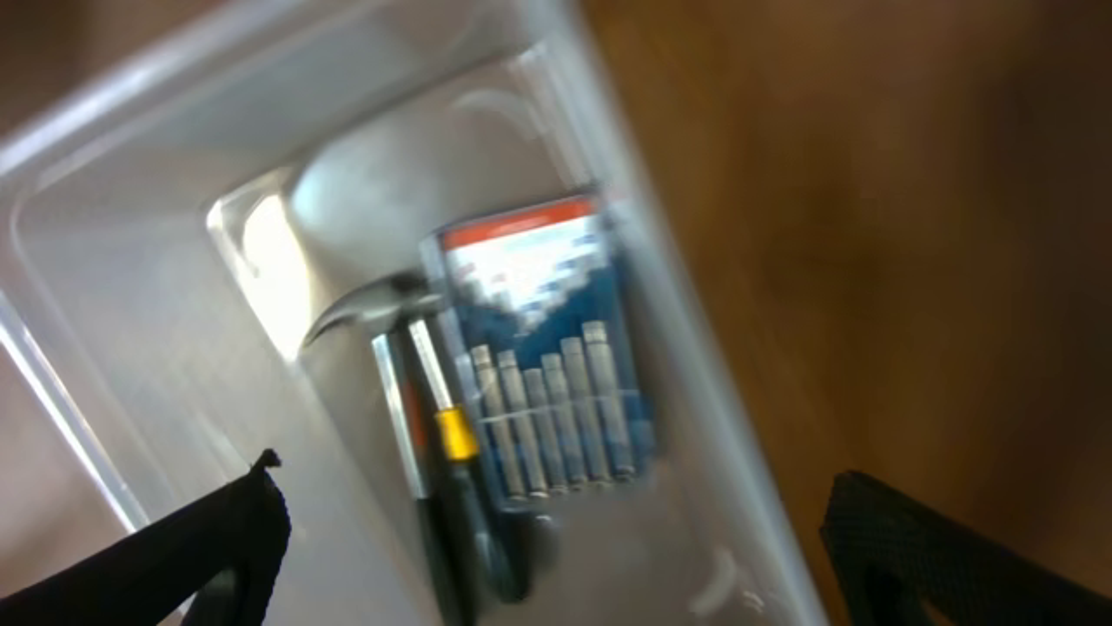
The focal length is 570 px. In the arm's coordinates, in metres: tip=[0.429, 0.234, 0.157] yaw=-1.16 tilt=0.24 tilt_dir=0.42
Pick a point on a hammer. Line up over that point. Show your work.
Hammer: at (391, 303)
Where the gripper would land: (554, 319)
Gap right in the image ~ -0.076 m
Gap up in the image ~ 0.007 m
Image right, in the arm's axes = (cos(yaw), sin(yaw)) = (cos(-1.16), sin(-1.16)) = (0.399, -0.917)
Image up, in the arm's axes = (-sin(yaw), cos(yaw)) = (0.917, 0.399)
Move = gap right * image right + gap up * image up = -0.076 * (0.399, -0.917) + 0.007 * (0.917, 0.399) = (-0.024, 0.072) m
Goal = tip + move = (0.429, 0.234) + (-0.024, 0.072) = (0.405, 0.306) m
Length of the move = sqrt((-0.024)**2 + 0.072**2) = 0.076 m
Already lined up (within 0.02 m)? 0.076 >= 0.02, so no
